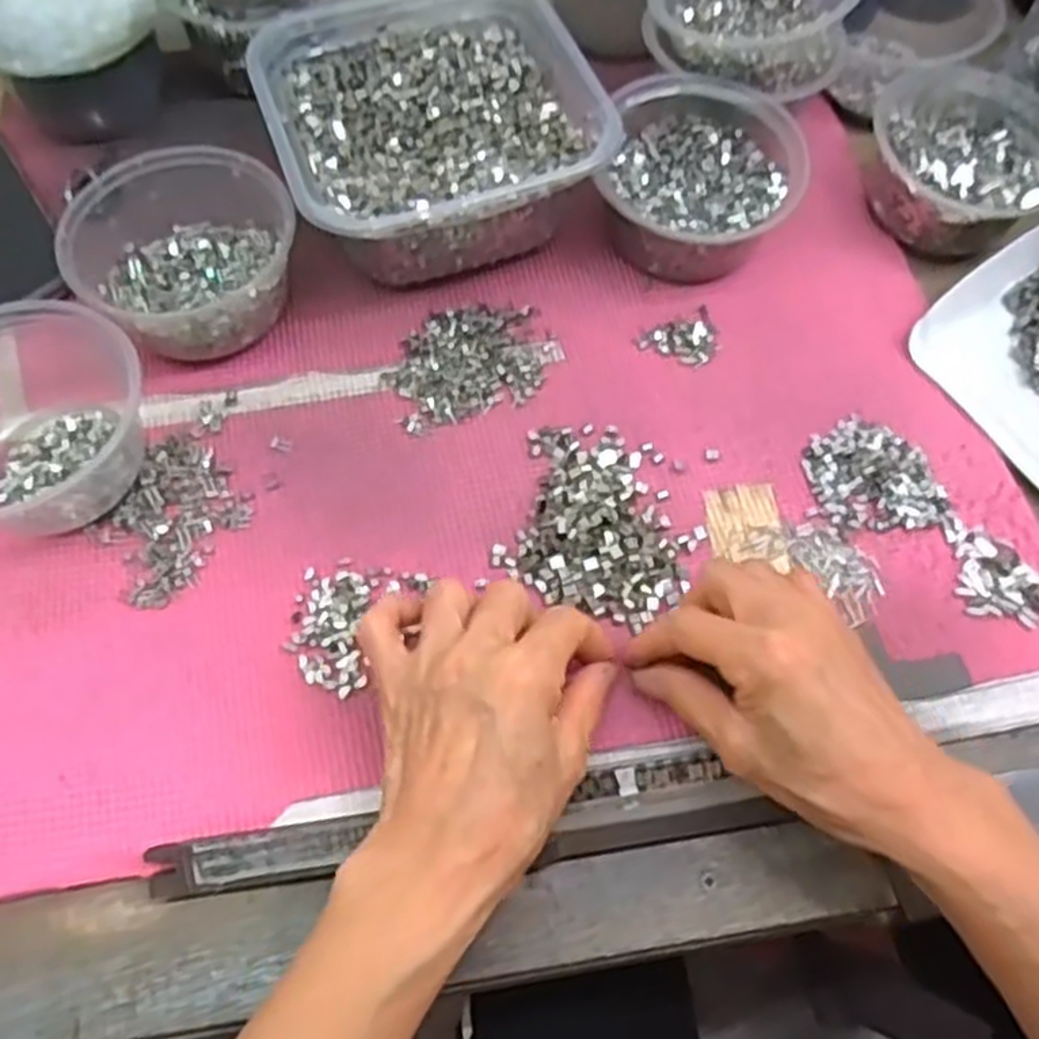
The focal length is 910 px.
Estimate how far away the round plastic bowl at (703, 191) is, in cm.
50.7
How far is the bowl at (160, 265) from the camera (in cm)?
48.1
